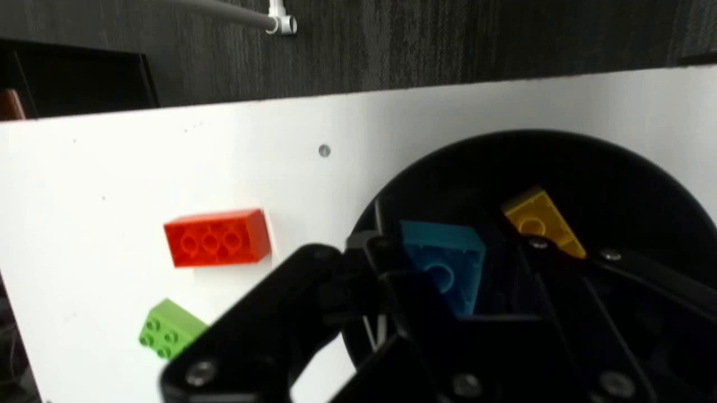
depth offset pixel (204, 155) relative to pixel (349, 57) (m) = -0.839
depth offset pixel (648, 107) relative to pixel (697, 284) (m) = 0.147
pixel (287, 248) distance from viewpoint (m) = 0.296
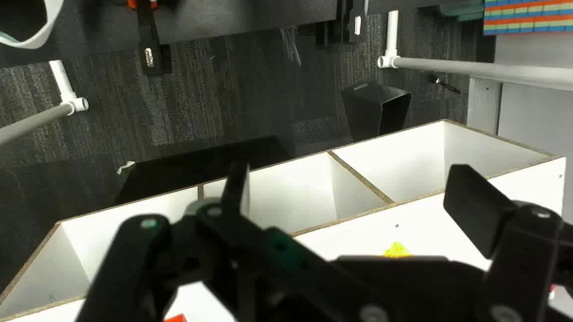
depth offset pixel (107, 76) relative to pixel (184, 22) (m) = 0.789
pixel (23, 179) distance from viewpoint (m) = 1.278
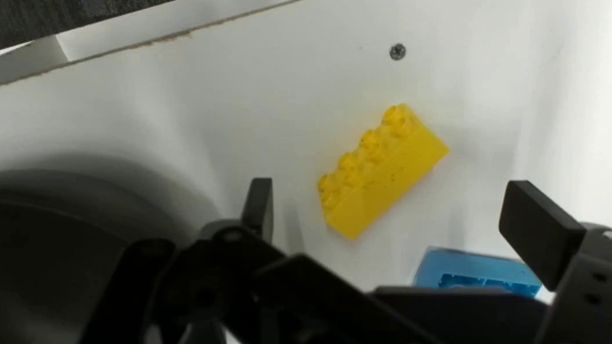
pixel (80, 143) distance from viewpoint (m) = 0.251
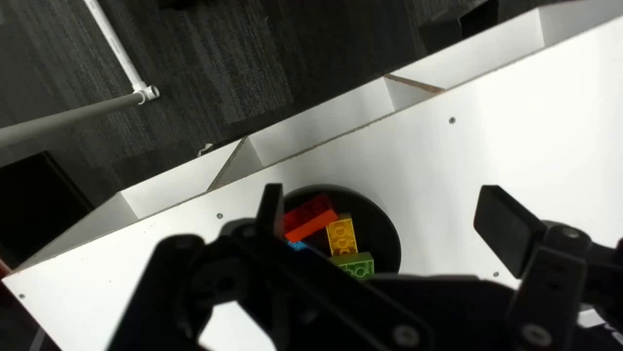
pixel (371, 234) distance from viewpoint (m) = 0.416
